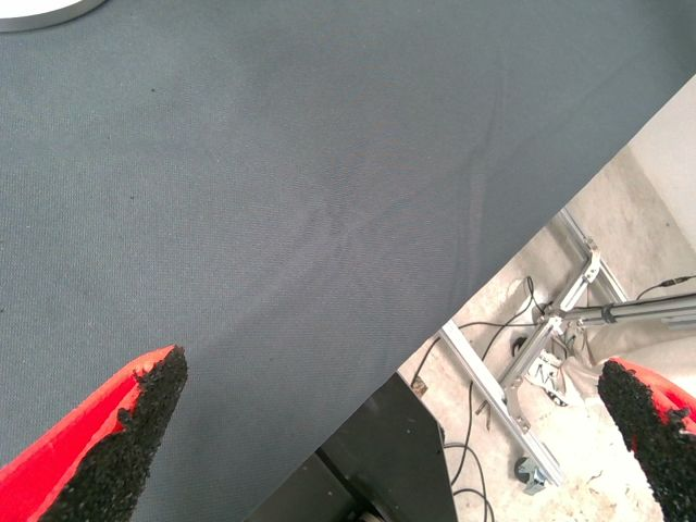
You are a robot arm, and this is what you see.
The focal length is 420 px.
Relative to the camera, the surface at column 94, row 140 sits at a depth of 16.3 centimetres.
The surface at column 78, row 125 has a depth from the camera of 16.2 centimetres.
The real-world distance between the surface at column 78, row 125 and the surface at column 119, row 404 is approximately 13.5 centimetres.
